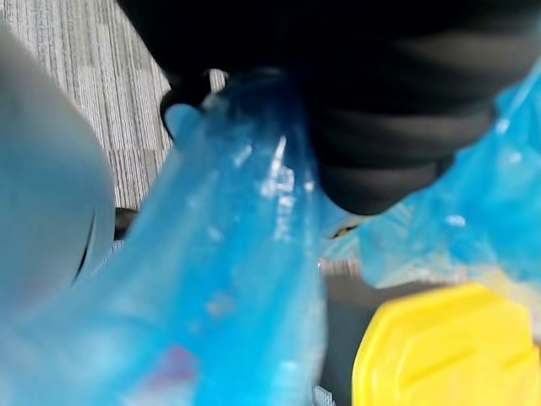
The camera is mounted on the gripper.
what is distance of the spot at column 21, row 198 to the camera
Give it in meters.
0.129 m

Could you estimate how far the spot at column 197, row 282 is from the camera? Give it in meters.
0.082 m

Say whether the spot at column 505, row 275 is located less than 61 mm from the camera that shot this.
no

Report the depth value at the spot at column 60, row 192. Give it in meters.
0.156 m

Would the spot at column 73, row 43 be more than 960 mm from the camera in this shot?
no

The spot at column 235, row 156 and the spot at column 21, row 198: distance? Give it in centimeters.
13.2 cm

